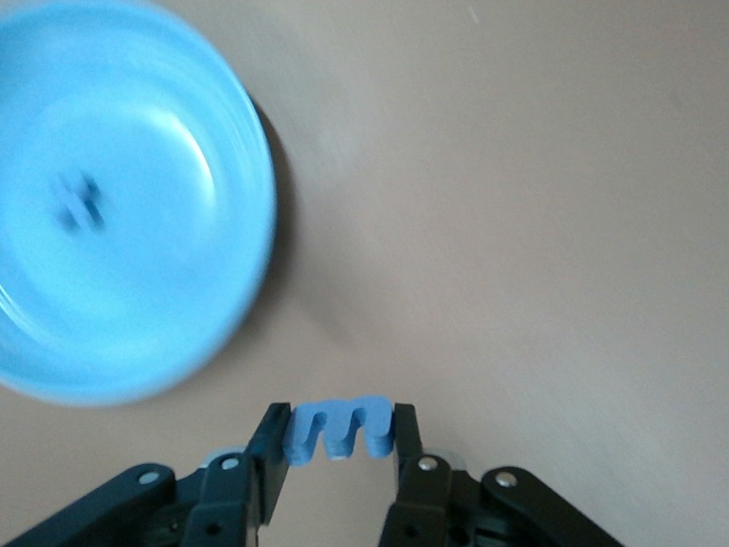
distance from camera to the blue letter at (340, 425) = 6 in
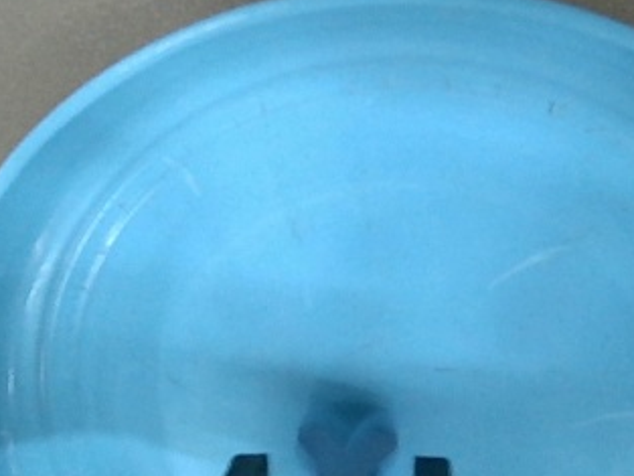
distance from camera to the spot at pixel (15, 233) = 6 in
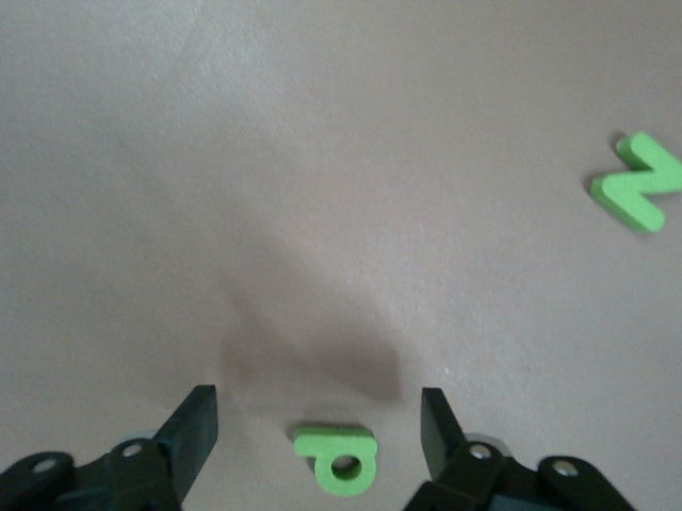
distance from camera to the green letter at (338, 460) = 6 in
